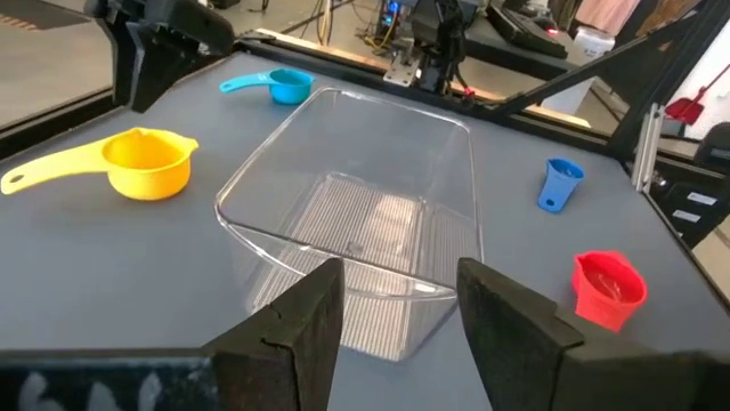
Prompt: Relative to the camera, is the basket at 355,217 nearer than the surface at 427,102? Return a boolean.
Response: True

Prompt: Between the surface at 626,160 and the basket at 355,217, what's the distance? Reply in plain English.
Response: Estimated: 21.4 inches.

Prompt: Depth check: is the surface at 322,78 in front of the surface at 606,279 from the camera's point of view? Return a boolean.
Response: False

Prompt: Need to know if the surface at 19,103 is further from the camera than the surface at 626,160. Return a boolean.
Response: True

